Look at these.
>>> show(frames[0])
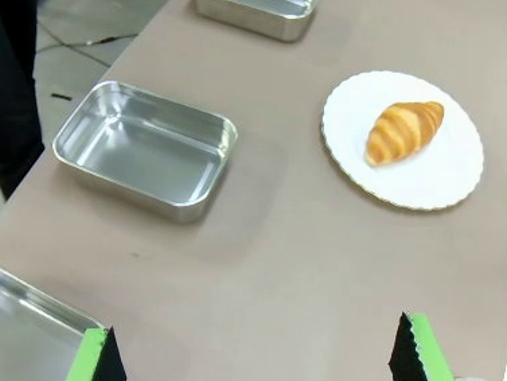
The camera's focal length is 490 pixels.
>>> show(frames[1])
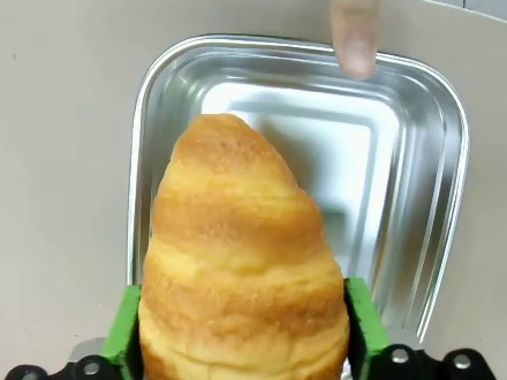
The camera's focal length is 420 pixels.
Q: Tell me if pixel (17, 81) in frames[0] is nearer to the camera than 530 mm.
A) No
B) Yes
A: A) No
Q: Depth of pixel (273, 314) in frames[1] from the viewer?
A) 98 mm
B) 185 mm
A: A) 98 mm
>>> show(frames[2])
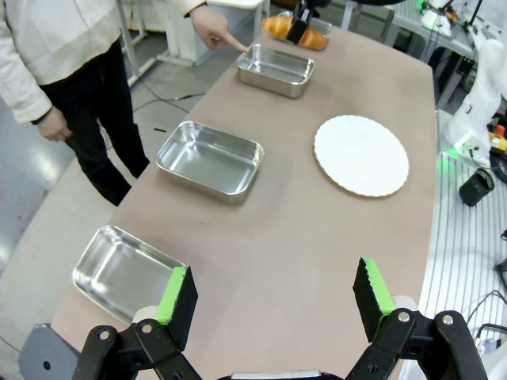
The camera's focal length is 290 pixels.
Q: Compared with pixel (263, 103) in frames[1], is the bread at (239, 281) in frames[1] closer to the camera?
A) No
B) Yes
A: B) Yes
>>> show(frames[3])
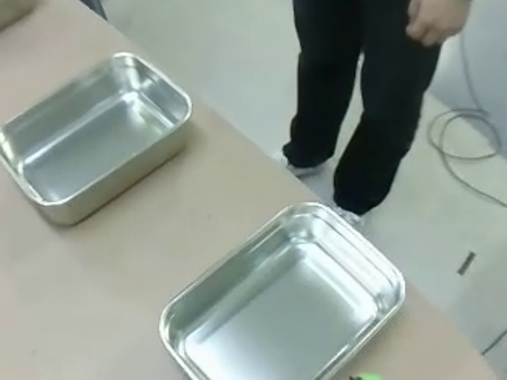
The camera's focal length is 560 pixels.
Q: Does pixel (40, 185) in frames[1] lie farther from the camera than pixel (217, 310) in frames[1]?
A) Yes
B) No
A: A) Yes
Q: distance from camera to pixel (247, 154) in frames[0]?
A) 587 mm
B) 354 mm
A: A) 587 mm
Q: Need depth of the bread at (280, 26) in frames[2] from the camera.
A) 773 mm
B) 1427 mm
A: A) 773 mm
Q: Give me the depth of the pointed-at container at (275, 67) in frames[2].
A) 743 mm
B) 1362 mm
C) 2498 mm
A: A) 743 mm
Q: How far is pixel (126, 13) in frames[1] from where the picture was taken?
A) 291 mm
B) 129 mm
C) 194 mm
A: C) 194 mm
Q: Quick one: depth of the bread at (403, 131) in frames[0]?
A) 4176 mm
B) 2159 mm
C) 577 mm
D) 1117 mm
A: C) 577 mm
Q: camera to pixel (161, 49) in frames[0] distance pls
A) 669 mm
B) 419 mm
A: A) 669 mm
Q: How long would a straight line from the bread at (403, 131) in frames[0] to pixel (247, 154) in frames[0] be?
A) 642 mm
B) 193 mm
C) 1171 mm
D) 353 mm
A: B) 193 mm
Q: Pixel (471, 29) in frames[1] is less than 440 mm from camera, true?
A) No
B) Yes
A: B) Yes
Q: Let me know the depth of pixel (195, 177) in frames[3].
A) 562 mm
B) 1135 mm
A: A) 562 mm
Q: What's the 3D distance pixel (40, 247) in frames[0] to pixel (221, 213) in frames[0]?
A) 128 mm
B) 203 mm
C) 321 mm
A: B) 203 mm
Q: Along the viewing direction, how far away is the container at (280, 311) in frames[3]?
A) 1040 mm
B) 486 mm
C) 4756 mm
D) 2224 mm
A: B) 486 mm
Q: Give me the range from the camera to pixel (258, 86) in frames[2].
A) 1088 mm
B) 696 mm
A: B) 696 mm
